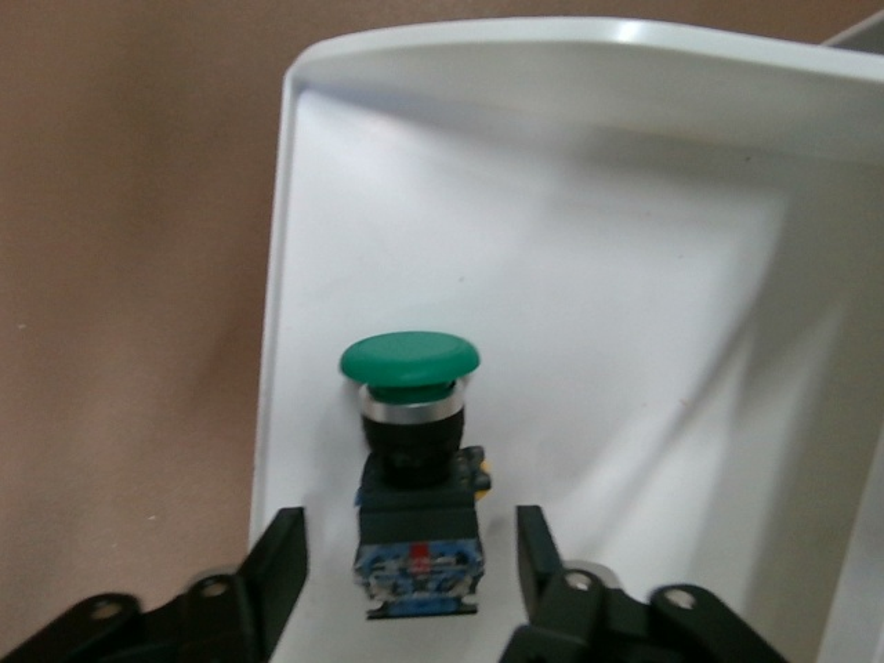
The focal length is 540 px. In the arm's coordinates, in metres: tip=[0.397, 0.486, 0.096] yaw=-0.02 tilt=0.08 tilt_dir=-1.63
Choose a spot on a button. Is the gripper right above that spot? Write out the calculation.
Button: at (409, 475)
Spot straight below the gripper: (409, 528)
Error right in the picture ≈ 0.002 m
Error up in the picture ≈ 0.021 m
Picture right, in the arm's axes = (cos(yaw), sin(yaw)) = (cos(-0.02), sin(-0.02)) = (1.000, -0.020)
Picture up, in the arm's axes = (-sin(yaw), cos(yaw)) = (0.020, 1.000)
Move = error right * picture right + error up * picture up = 0.002 * (1.000, -0.020) + 0.021 * (0.020, 1.000) = (0.002, 0.021) m
New position = tip + move = (0.397, 0.486) + (0.002, 0.021) = (0.399, 0.507) m
Distance to move = sqrt(0.002^2 + 0.021^2) = 0.021 m
Lined up (within 0.02 m)? 0.021 >= 0.02, so no
